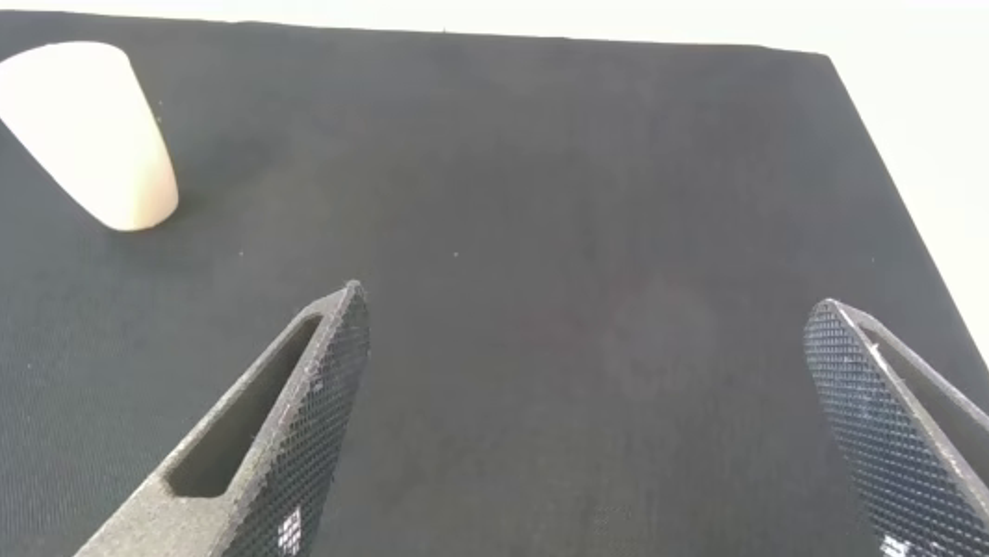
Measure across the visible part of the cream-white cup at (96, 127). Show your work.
Actual span: about 7.7 cm
Opposite edges: (47, 170), (140, 91)
Span in the image = sqrt((140 - 47)^2 + (170 - 91)^2) = 122 px
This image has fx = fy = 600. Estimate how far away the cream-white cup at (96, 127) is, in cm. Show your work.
Depth = focal length * actual span / span in the image = 600 * 7.7 / 122 = 37.9 cm
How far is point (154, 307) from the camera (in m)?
0.38
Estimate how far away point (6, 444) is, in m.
0.32
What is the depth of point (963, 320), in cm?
40.2
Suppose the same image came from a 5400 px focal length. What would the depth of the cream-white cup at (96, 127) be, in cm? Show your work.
Depth = focal length * actual span / span in the image = 5400 * 7.7 / 122 = 340.8 cm
